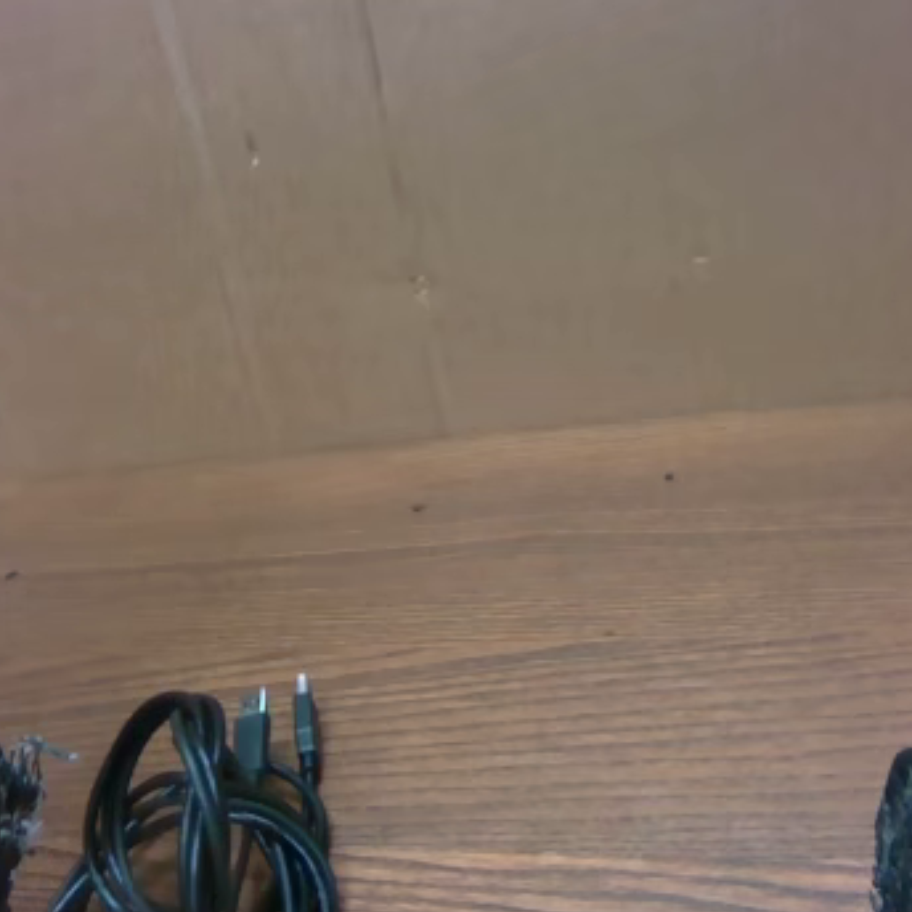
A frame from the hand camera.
<question>What forward distance along the gripper's pointing direction separates the fingertips from the small plug located at (303, 687) in mm?</question>
<answer>239 mm</answer>
<question>Which direction and how far sideways to align the fingertips with the small plug located at (303, 687) in mm?</question>
<answer>left 74 mm</answer>
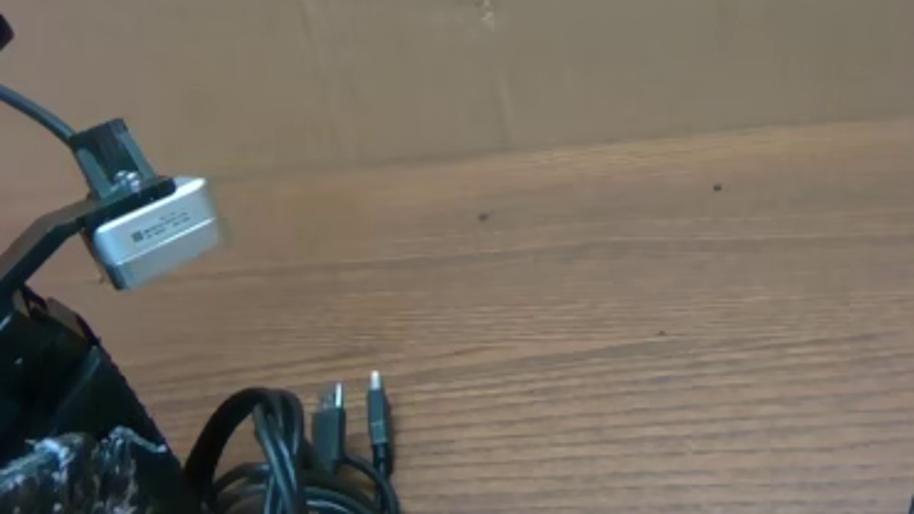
<question>What forward distance along the gripper's pointing direction separates the fingertips from the small plug located at (376, 384) in mm?</question>
<answer>240 mm</answer>
<question>Which direction and how far sideways to align the fingertips with the small plug located at (376, 384) in mm?</question>
<answer>left 74 mm</answer>
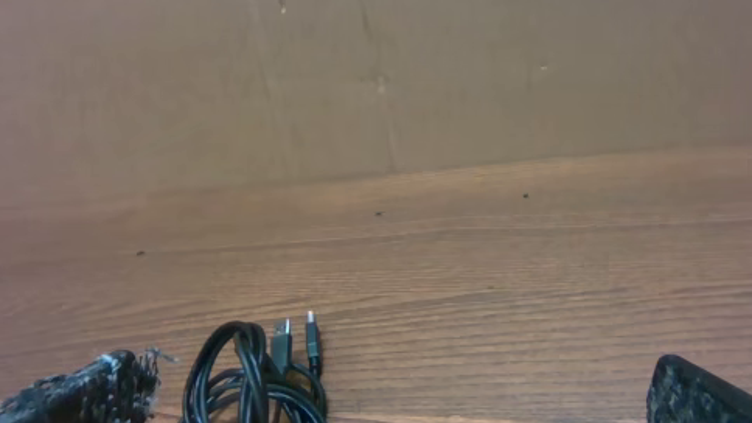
<question>What forward distance along the gripper's pointing direction separates the fingertips from the small plug located at (311, 319) in mm?</question>
<answer>241 mm</answer>
<question>Which direction and how far sideways to align the fingertips with the small plug located at (311, 319) in mm?</question>
<answer>left 75 mm</answer>
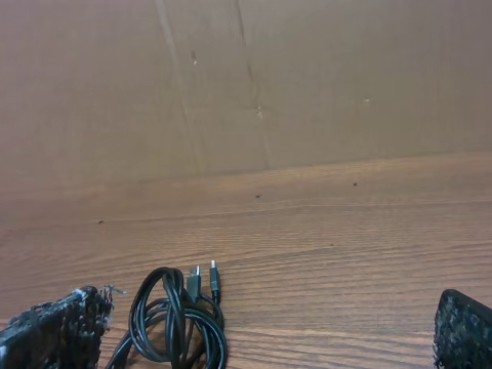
<question>What forward distance along the gripper's pointing direction separates the fingertips from the small plug located at (213, 267) in mm?</question>
<answer>238 mm</answer>
<question>Which direction and how far sideways to align the fingertips with the small plug located at (213, 267) in mm?</question>
<answer>left 74 mm</answer>
